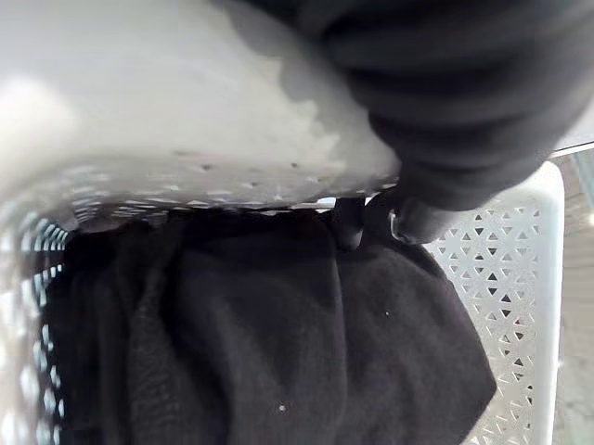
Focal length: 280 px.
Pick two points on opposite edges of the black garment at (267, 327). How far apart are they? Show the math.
Actual size ≈ 17.6 cm
Edges: (49, 327), (472, 327)
Apparent size = 472 - 49 = 423 px
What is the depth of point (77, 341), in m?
0.098
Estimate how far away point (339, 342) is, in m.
0.101
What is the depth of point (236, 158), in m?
0.069
